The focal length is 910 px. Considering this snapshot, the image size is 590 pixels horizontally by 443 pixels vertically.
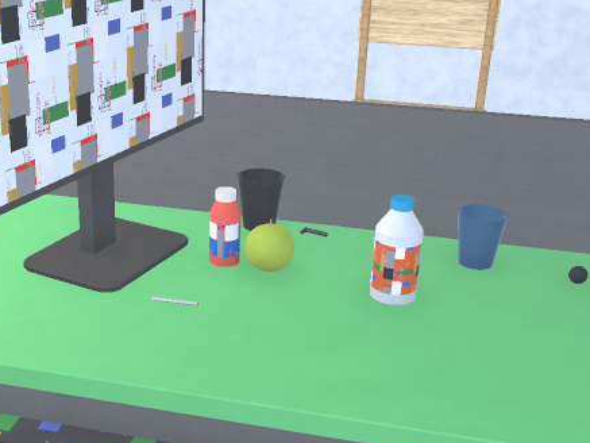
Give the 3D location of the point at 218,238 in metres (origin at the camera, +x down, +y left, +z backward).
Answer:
(0.024, 0.112, -1.317)

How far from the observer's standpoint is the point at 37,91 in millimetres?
1123

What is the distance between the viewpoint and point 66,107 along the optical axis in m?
1.184

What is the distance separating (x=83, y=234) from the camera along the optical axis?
4.339 feet

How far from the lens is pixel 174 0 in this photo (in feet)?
4.500

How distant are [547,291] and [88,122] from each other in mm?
683

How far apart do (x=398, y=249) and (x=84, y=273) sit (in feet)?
1.437

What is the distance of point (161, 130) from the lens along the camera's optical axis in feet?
4.625

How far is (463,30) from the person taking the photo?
9.483ft

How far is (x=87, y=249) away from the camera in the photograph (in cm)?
132.9

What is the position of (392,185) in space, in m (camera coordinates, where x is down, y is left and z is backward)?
(-0.065, -0.176, -1.691)

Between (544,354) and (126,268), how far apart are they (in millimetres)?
574

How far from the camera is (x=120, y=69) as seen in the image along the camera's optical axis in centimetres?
127.9
